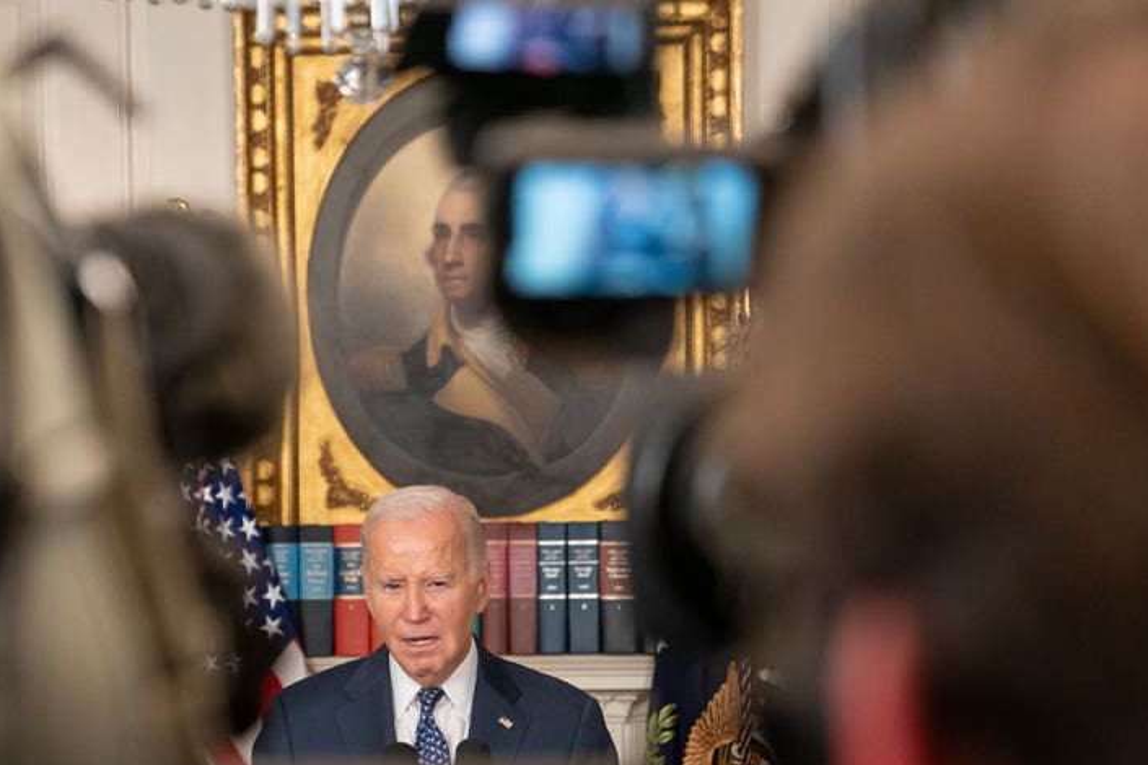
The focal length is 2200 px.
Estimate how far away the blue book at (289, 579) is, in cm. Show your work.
Edge pixels: (281, 526), (301, 639)
Actual size ≈ 30.9 cm
Size in the image = √((301 - 281)² + (639 - 526)²) = 115 px
Depth = focal length × actual size / size in the image = 2200 × 30.9 / 115 = 591.1 cm
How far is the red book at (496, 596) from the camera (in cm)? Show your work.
Edge pixels: (495, 522), (495, 654)
Actual size ≈ 35.9 cm
Size in the image = 654 - 522 = 132 px
Depth = focal length × actual size / size in the image = 2200 × 35.9 / 132 = 598.3 cm
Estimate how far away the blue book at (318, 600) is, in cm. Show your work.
Edge pixels: (316, 525), (316, 657)
Actual size ≈ 35.5 cm
Size in the image = 657 - 525 = 132 px
Depth = focal length × actual size / size in the image = 2200 × 35.5 / 132 = 591.7 cm
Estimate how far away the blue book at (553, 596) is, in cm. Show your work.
Edge pixels: (552, 523), (551, 654)
Actual size ≈ 35.5 cm
Size in the image = √((552 - 551)² + (654 - 523)²) = 131 px
Depth = focal length × actual size / size in the image = 2200 × 35.5 / 131 = 596.2 cm
